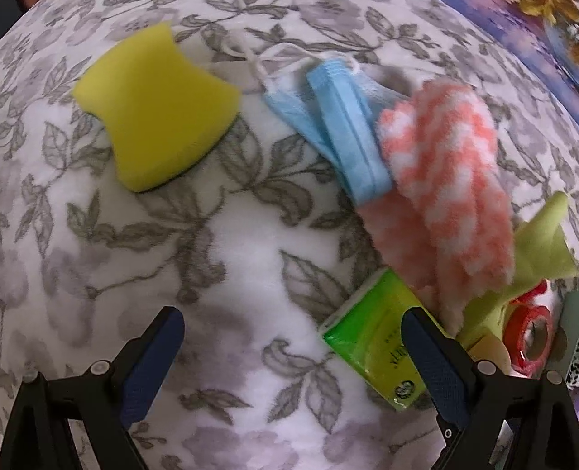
How far apart, point to point, are the point at (x=235, y=252) and the point at (x=481, y=392), in m? -> around 0.127 m
If I'm looking through this camera, how far away is the point at (x=301, y=451), in m? -> around 0.126 m
Need depth of the point at (x=357, y=10) from the camera. Answer in m. -> around 0.193 m
Need depth of the point at (x=235, y=252) from the camera. Answer in m. -> around 0.144 m
When you look at this photo, can you tell me which of the two, the point at (x=481, y=392) or the point at (x=173, y=87), is positioned farther away from the camera that took it? -> the point at (x=173, y=87)
Depth estimate for the point at (x=60, y=317), please. Answer in m. -> around 0.125 m
